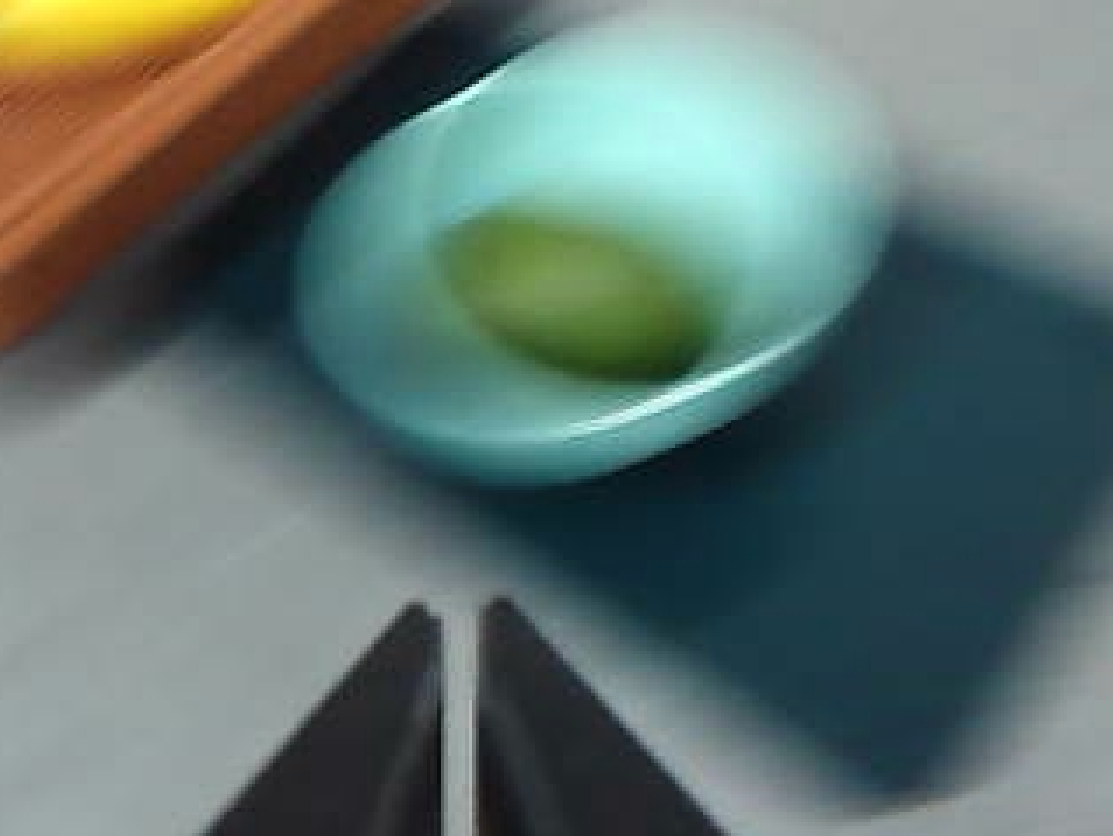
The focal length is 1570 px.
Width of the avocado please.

3.7 cm

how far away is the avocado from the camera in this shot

39.0 cm

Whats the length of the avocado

7.6 cm

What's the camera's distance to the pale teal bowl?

42.7 cm

